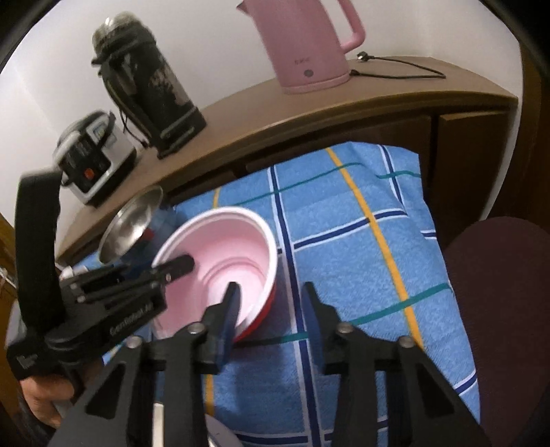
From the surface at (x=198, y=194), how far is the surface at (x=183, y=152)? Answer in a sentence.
I'd say 8.4 centimeters.
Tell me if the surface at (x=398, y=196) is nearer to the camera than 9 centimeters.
Nope.
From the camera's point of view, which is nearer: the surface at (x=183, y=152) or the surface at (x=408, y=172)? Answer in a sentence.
The surface at (x=408, y=172) is nearer.
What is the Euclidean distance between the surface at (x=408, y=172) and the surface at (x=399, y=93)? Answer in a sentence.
It comes to 13.1 centimeters.
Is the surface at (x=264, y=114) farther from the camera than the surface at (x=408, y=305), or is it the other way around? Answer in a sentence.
The more distant is the surface at (x=264, y=114).
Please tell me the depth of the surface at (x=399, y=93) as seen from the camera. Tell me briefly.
Roughly 20.8 centimeters.
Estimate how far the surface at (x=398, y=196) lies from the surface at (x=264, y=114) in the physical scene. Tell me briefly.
Around 23.0 centimeters.
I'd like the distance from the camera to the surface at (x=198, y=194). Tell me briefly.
Roughly 32.1 centimeters from the viewpoint.
